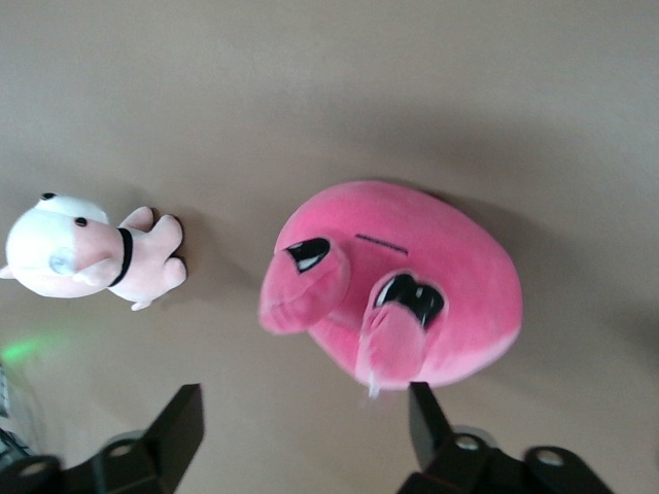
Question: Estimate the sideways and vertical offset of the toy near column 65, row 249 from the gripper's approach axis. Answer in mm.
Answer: left 255 millimeters; up 32 millimeters

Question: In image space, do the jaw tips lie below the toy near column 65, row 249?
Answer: yes

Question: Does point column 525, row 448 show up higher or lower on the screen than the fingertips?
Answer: lower

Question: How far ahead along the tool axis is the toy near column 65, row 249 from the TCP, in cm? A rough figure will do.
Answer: roughly 24 centimeters

